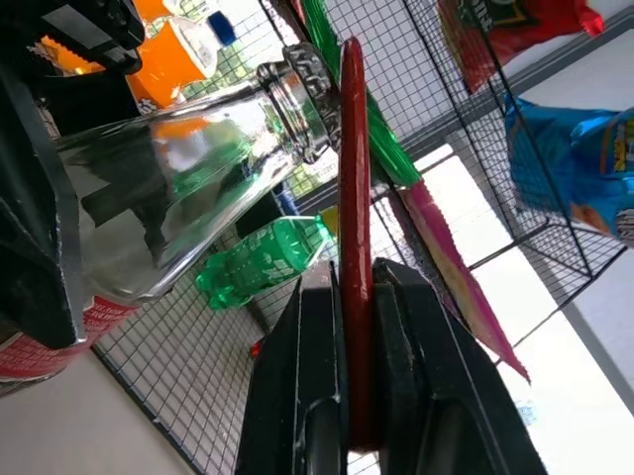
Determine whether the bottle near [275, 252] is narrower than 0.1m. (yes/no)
yes
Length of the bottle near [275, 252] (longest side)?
0.142m
